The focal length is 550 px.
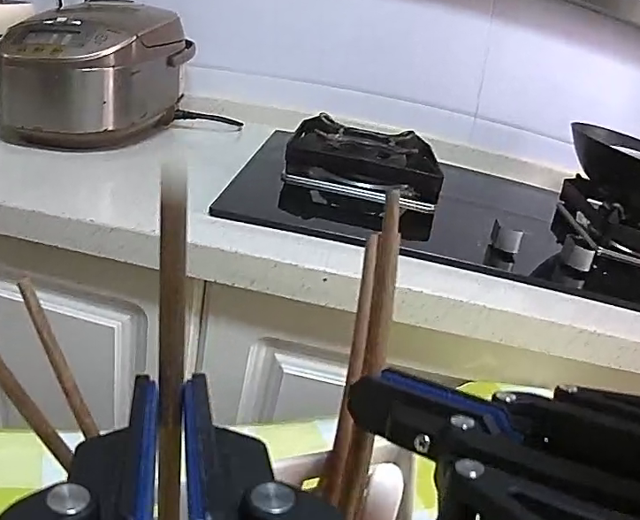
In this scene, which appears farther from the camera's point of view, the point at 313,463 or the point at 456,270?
the point at 456,270

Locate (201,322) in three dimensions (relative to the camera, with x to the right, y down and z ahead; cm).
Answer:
(-12.9, 6.8, 58.4)

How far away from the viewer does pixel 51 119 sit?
2.268 ft

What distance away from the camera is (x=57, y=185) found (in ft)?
1.954

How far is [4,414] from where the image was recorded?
0.699 m

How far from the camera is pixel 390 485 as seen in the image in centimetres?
23.6

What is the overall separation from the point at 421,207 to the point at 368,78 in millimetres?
410

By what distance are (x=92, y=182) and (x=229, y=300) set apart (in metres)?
0.235

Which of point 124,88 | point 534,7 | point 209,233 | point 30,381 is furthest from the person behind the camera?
point 534,7

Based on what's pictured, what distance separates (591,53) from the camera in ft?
3.093

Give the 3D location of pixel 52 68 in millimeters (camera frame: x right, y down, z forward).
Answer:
(-356, -270, 654)

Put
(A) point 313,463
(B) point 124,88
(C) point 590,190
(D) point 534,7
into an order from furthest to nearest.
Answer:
(D) point 534,7 > (C) point 590,190 > (B) point 124,88 > (A) point 313,463

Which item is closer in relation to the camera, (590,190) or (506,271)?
(506,271)

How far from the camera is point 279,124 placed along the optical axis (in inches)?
40.61

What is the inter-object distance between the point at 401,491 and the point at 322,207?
45.2 cm

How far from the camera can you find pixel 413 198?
721mm

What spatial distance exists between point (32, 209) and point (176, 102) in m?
0.408

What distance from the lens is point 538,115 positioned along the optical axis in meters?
1.004

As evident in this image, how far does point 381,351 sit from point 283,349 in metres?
0.374

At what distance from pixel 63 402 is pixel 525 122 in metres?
0.957

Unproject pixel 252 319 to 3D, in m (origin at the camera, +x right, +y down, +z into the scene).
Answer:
(-0.071, 0.063, 0.573)

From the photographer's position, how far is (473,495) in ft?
0.353

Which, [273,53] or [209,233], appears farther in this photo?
[273,53]
